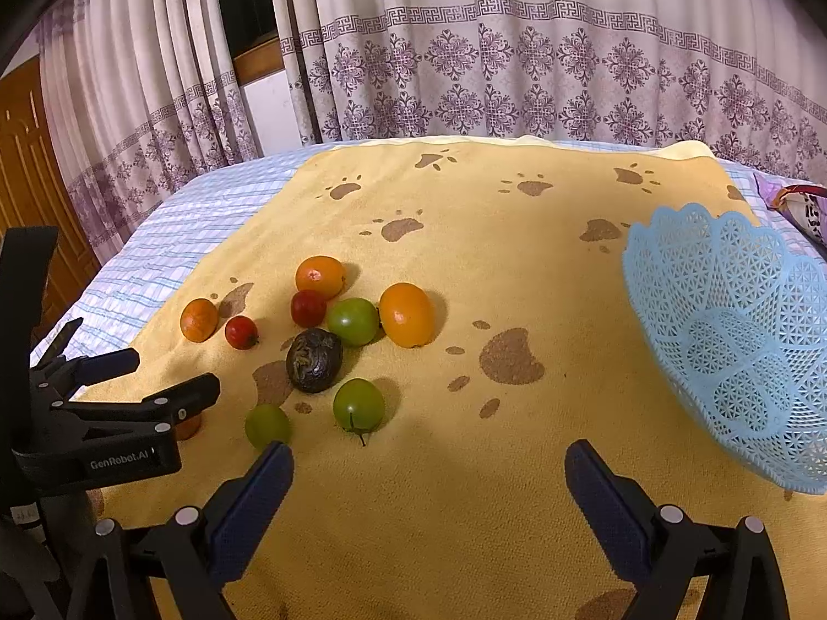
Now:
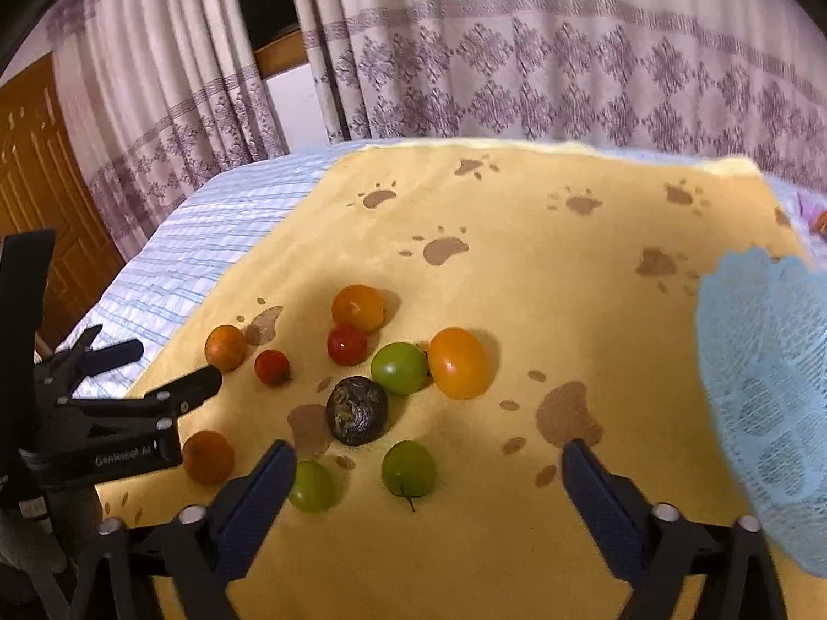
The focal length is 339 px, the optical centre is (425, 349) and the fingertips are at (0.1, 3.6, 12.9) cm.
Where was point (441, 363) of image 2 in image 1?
[391, 315]
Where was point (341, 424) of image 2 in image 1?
[298, 368]
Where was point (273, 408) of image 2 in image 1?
[241, 368]
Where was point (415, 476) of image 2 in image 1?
[364, 409]
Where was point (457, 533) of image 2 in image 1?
[405, 464]
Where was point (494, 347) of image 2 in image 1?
[442, 303]
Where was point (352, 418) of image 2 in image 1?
[308, 363]
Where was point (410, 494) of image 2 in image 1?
[359, 428]
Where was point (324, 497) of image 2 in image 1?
[282, 439]
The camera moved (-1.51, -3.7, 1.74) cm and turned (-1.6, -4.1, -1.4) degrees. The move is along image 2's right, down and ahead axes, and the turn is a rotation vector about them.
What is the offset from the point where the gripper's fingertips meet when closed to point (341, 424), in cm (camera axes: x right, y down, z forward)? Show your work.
In image 1: (298, 368)
Lens distortion: small
Without the rotation = (298, 368) rotated by (1.6, 4.1, 1.4) degrees = (325, 355)
Shift in y = 355 - 424 = -69 px
Pixels from centre = 355 - 349 = 6 px
Depth = (focal length * move down - pixels from centre * move ahead) / shift = (339 * (-3.7) - 6 * 1.74) / (-69) = (-1254.3 - 10.44) / (-69) = -1264.74 / (-69) = 18.3 cm
Right of the camera ~ -4.8 cm
Down from the camera ~ 4.2 cm
From the fingertips = (right, down, depth) - fingertips = (-4.8, 4.2, 18.3) - (0.1, 3.6, 12.9) = (-4.9, 0.6, 5.4) cm
Between the fingers? no
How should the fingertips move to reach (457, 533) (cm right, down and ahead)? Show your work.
In image 1: (405, 464)
Lens distortion: too large to triangulate
Estimated depth ~ 14.8 cm
Right of the camera ~ 1.5 cm
Down from the camera ~ 9.0 cm
From the fingertips = (right, down, depth) - fingertips = (1.5, 9.0, 14.8) - (0.1, 3.6, 12.9) = (1.4, 5.4, 1.9) cm
Between the fingers? no
